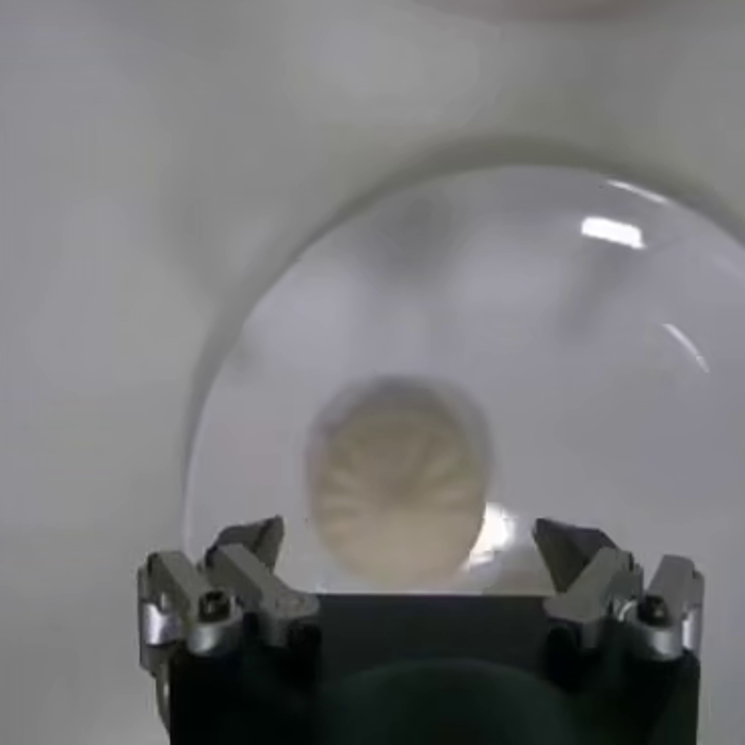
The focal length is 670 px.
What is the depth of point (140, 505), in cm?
31.6
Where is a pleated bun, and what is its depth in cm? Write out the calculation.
Location: (399, 480)
Edge pixels: (308, 481), (486, 481)
Span in pixels = 486 - 308 = 178 px
Physical span ≈ 8.5 cm
Depth = focal length × physical span / span in pixels = 670 × 8.5 / 178 = 32.0 cm
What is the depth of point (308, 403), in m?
0.310
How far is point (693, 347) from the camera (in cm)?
32.2
